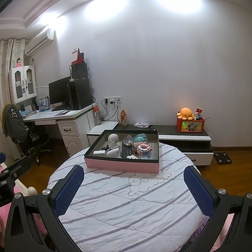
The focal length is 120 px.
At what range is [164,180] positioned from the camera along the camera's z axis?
1.136ft

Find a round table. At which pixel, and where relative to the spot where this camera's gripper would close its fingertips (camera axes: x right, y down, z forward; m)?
(127,203), offset (-0.006, 0.172, 0.155)

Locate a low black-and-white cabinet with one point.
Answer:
(186, 139)

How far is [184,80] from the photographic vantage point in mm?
1267

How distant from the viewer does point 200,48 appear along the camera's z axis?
3.410 ft

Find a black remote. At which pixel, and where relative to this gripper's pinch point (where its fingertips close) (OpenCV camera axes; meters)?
[127,150], offset (-0.005, 0.061, 0.376)

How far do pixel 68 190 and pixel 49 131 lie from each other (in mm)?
2652

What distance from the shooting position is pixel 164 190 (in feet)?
1.004

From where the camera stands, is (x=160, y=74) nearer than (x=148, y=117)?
Yes

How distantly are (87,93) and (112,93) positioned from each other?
337mm

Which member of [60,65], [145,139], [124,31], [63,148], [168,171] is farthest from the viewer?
[63,148]

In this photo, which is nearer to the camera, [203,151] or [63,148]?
[203,151]

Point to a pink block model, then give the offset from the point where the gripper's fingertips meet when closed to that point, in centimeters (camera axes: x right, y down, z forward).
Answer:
[144,148], offset (6.2, 4.5, 32.5)

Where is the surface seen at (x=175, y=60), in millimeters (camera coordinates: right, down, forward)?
(587, -804, 1205)

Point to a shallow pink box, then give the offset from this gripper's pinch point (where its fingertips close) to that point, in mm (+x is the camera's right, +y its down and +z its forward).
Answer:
(121, 165), offset (-23, 96, 276)

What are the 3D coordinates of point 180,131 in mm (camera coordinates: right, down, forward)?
(638, 55, 1304)

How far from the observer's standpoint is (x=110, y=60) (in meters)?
1.400

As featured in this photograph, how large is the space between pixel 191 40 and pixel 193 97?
0.775 meters

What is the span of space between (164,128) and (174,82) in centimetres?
59.3

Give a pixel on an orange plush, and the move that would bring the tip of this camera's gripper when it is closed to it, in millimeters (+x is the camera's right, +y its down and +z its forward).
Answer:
(186, 114), offset (674, -179, 1092)

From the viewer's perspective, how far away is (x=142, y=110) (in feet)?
5.096

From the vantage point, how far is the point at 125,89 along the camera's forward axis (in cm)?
150.4

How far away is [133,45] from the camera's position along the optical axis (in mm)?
1254
